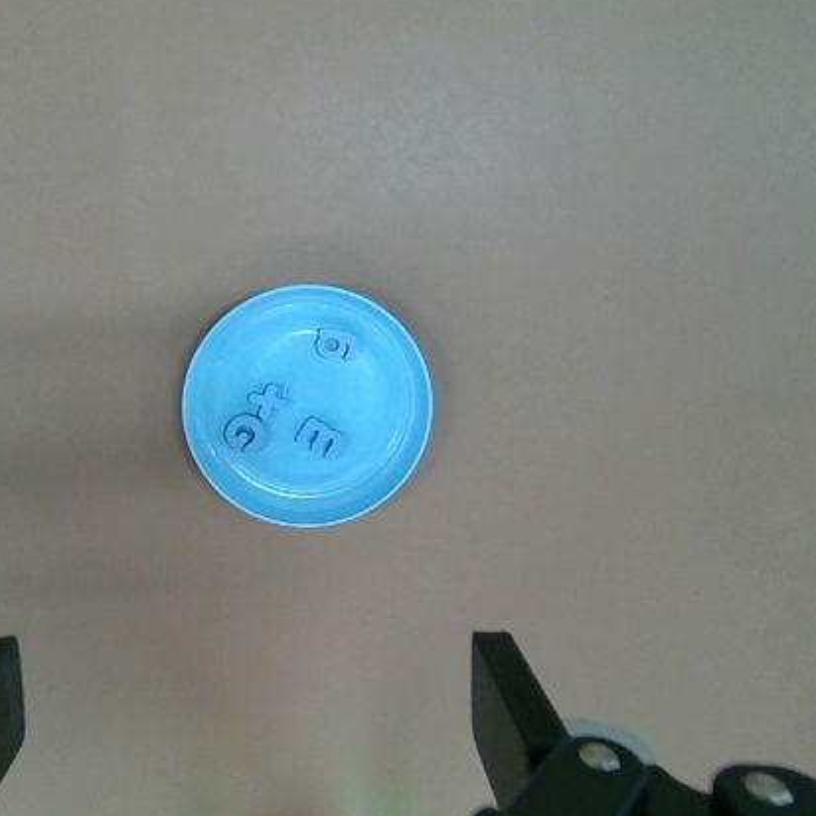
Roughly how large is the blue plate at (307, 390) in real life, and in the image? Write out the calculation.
True span ≈ 19.7 cm
Edges: (182, 406), (431, 406)
Span in the image = 431 - 182 = 249 px
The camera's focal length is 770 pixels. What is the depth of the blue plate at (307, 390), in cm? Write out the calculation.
Distance from the camera = focal length × true span / span in the image = 770 × 19.7 / 249 = 60.9 cm
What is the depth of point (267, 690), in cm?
67.7
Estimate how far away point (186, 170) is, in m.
0.59
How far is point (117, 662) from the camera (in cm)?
66.9
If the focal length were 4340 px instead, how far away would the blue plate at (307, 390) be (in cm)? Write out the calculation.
Distance from the camera = focal length × true span / span in the image = 4340 × 19.7 / 249 = 343.4 cm
